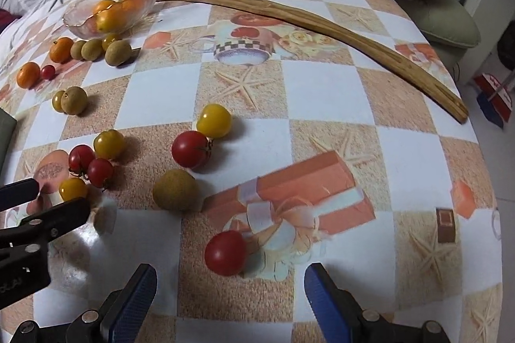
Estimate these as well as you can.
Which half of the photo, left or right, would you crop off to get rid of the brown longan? left
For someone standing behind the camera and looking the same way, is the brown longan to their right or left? left
